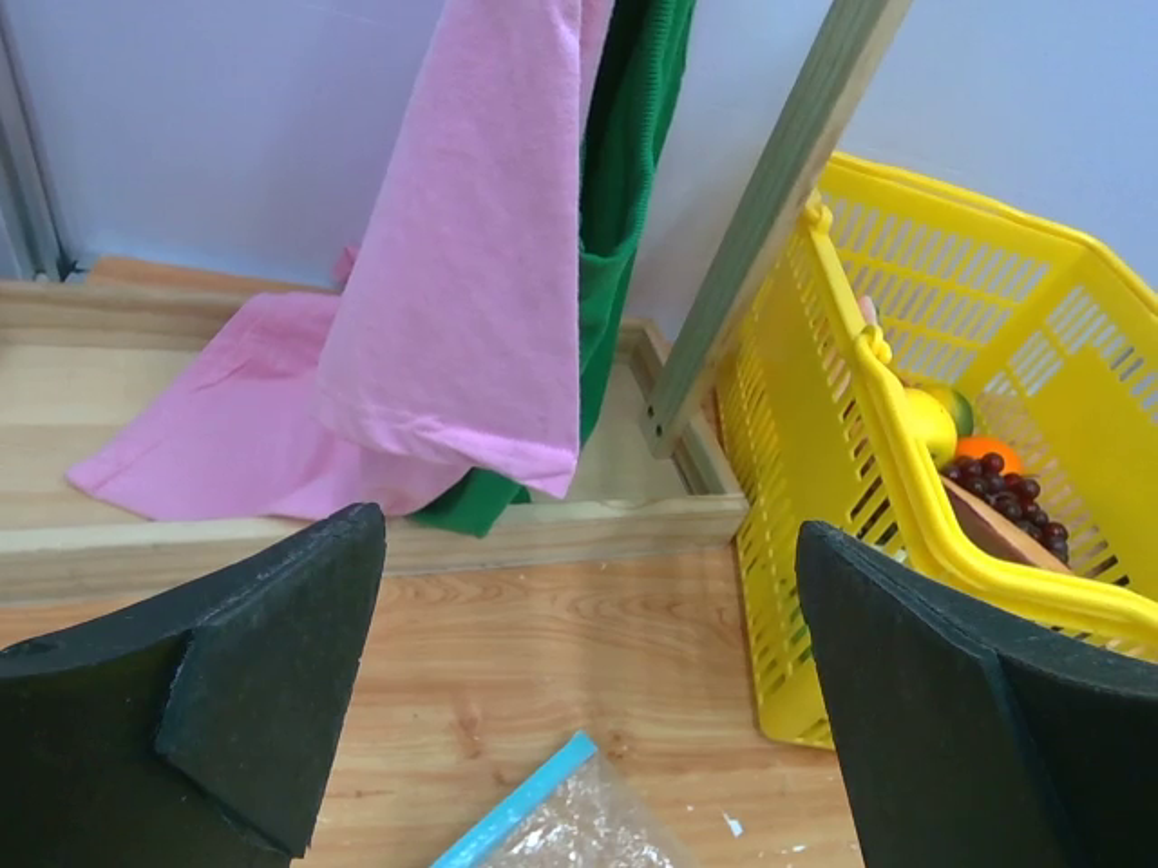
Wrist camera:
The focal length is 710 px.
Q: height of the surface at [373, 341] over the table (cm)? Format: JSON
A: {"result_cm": 23.6}
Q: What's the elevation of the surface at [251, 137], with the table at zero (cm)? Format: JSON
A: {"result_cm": 11.5}
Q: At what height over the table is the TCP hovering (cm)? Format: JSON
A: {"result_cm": 30.8}
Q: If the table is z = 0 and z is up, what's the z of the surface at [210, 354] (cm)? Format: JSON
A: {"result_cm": 1.8}
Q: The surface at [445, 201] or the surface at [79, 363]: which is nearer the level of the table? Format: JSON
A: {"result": "surface at [79, 363]"}
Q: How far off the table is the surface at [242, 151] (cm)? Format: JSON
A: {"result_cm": 10.2}
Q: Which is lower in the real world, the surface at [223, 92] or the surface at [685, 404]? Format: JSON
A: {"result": "surface at [685, 404]"}
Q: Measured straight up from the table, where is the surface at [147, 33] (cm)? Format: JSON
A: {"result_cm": 17.9}
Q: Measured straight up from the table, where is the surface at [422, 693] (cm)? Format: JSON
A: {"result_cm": 0.0}
